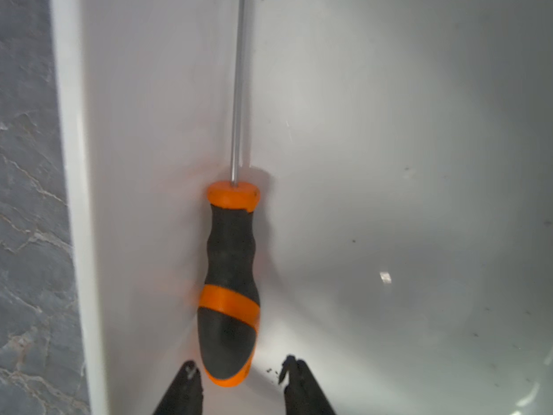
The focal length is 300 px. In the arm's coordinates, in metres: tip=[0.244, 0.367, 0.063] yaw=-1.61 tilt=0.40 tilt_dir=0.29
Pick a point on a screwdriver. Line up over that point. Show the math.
Screwdriver: at (228, 311)
Going straight down, the gripper lands at: (250, 340)
Error right in the picture ≈ -0.009 m
Error up in the picture ≈ 0.012 m
Picture right, in the arm's axes = (cos(yaw), sin(yaw)) = (cos(-1.61), sin(-1.61)) = (-0.039, -0.999)
Picture up, in the arm's axes = (-sin(yaw), cos(yaw)) = (0.999, -0.039)
Move = error right × picture right + error up × picture up = -0.009 × (-0.039, -0.999) + 0.012 × (0.999, -0.039) = (0.012, 0.009) m
Goal = tip + move = (0.244, 0.367) + (0.012, 0.009) = (0.256, 0.376) m
Length of the move = √(0.012² + 0.009²) = 0.015 m
Lined up before moving (within 0.02 m)? 0.015 < 0.02, so yes
